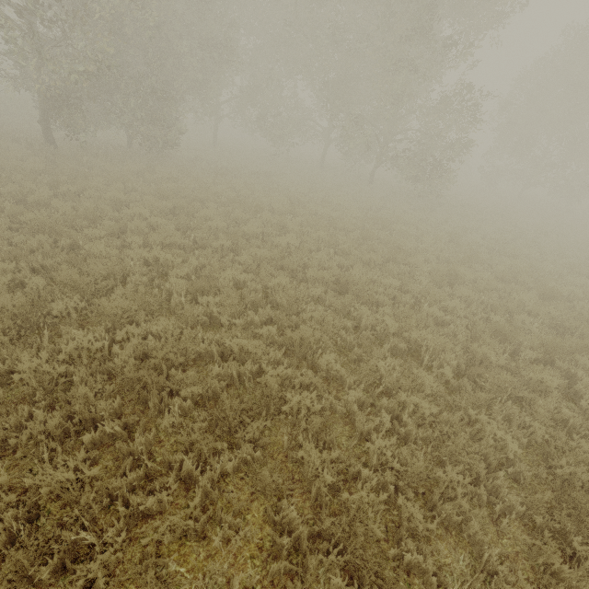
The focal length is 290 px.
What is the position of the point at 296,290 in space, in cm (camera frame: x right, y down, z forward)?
(6, -11, 759)

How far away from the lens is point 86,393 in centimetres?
385

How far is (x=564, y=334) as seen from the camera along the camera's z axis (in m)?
7.57

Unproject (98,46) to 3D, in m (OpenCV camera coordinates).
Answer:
(-7.35, -9.32, 11.07)

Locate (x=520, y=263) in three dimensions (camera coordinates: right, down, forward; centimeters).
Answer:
(818, -112, 1066)

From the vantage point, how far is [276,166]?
2203 cm

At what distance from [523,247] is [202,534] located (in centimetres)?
1569

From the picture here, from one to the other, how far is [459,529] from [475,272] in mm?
9320

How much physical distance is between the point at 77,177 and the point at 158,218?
6.66m

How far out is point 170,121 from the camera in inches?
697

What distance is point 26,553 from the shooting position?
8.29 feet

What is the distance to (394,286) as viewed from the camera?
817 centimetres

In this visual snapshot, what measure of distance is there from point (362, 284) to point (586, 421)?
4.79 m

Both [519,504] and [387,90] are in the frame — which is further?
[387,90]

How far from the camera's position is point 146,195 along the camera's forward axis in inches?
476

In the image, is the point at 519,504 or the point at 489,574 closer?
the point at 489,574

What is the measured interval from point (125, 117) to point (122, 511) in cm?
1882

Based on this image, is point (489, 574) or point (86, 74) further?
point (86, 74)

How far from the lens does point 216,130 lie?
25812 millimetres

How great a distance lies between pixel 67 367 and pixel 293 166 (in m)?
23.2

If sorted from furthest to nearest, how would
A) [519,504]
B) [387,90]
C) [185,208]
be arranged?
[387,90], [185,208], [519,504]

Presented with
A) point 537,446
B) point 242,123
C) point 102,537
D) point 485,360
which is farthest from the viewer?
point 242,123

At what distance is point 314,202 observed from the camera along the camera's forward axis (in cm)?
1533
